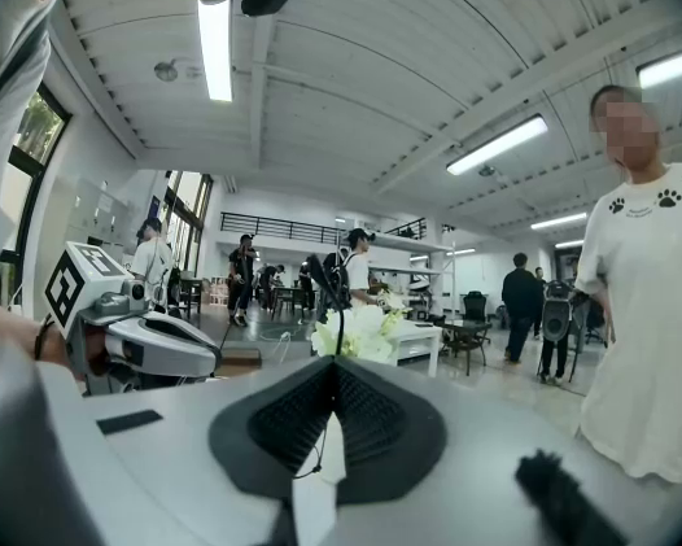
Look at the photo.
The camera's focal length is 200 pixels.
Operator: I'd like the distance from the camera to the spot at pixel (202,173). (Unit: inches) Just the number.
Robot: 88.8
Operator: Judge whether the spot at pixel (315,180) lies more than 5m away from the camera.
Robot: No.
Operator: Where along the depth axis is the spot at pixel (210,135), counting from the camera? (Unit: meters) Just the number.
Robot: 1.866
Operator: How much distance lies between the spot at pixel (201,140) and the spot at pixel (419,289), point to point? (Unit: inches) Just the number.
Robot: 151.6
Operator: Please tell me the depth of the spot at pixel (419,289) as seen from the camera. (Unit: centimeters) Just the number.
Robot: 293.2
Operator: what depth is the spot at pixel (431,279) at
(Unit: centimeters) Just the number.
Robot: 332.1
